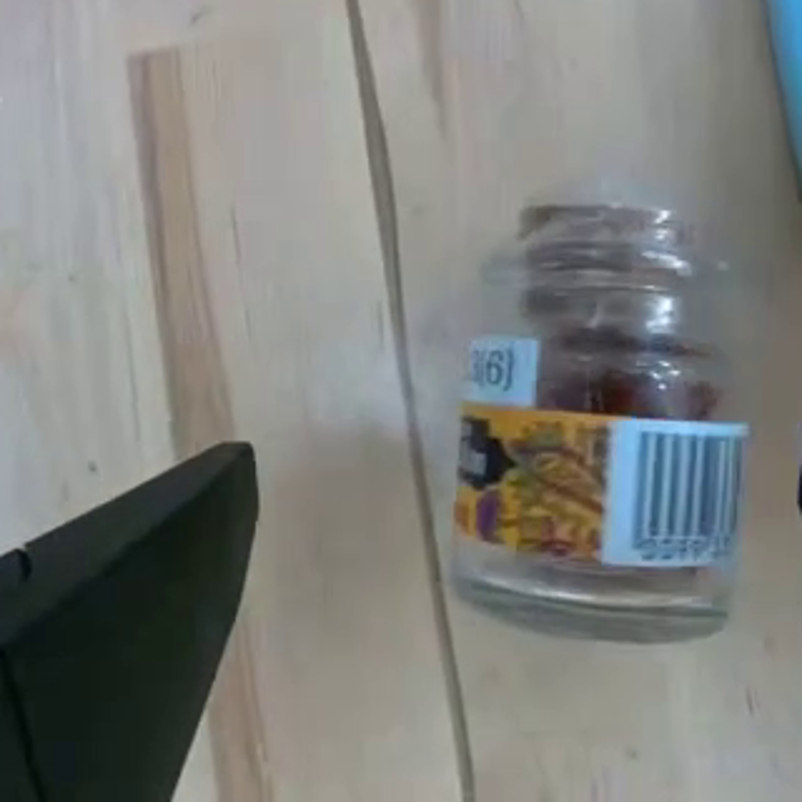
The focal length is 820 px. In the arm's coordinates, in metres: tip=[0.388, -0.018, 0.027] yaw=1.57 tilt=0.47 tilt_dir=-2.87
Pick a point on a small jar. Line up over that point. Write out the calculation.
Small jar: pixel (602, 459)
Going straight down, the gripper lands at: (552, 484)
Offset right in the picture: about 0.007 m
Offset up in the picture: about 0.003 m
Picture right, in the arm's axes = (cos(yaw), sin(yaw)) = (cos(1.57), sin(1.57)) = (0.001, 1.000)
Picture up, in the arm's axes = (-sin(yaw), cos(yaw)) = (-1.000, 0.001)
Move = offset right * picture right + offset up * picture up = 0.007 * (0.001, 1.000) + 0.003 * (-1.000, 0.001) = (-0.003, 0.007) m
New position = tip + move = (0.388, -0.018) + (-0.003, 0.007) = (0.385, -0.011) m
Distance to move = sqrt((-0.003)^2 + 0.007^2) = 0.008 m
Lined up already (within 0.02 m)? 0.008 < 0.02, so yes
